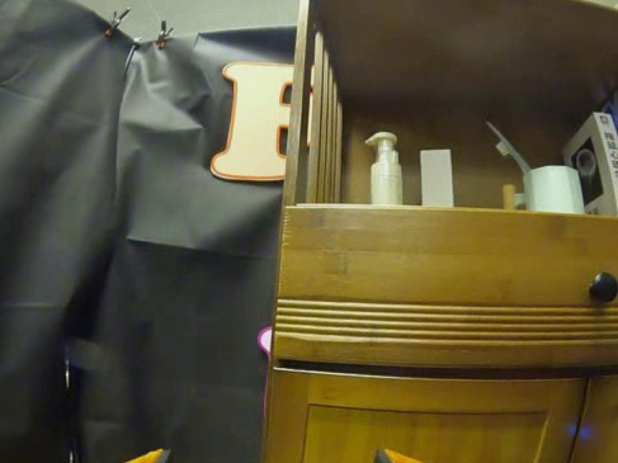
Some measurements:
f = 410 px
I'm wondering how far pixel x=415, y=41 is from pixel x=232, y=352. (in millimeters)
Pixel x=232, y=352 and pixel x=415, y=41 are 660 millimetres apart.
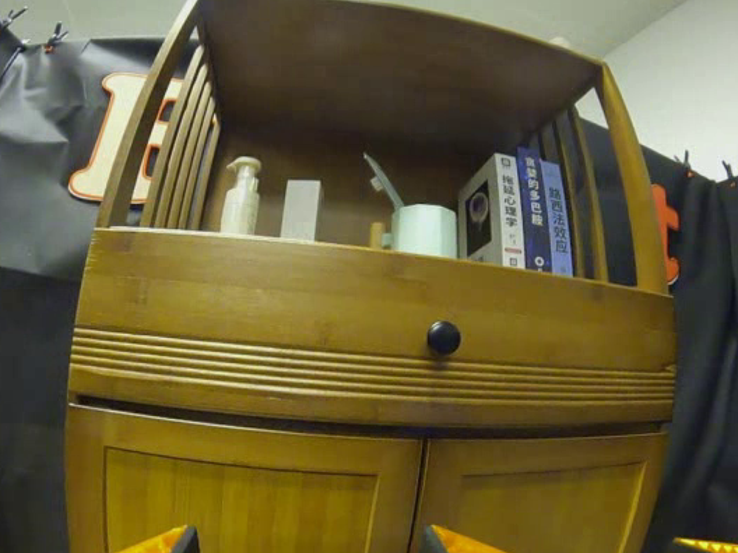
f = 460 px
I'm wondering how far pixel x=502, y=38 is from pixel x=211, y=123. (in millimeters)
Pixel x=211, y=123 and pixel x=502, y=38 are 500 millimetres apart.
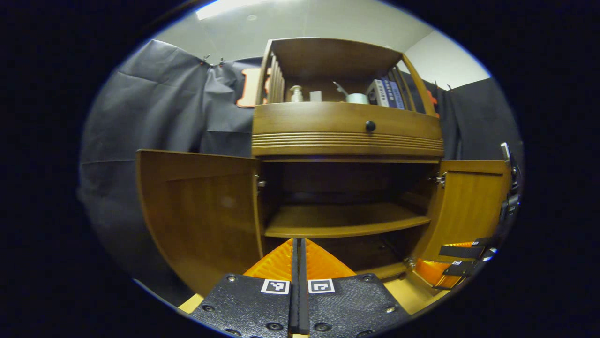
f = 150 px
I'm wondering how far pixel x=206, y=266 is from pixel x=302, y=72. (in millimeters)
Pixel x=302, y=72 and pixel x=206, y=266 are 895 millimetres apart.
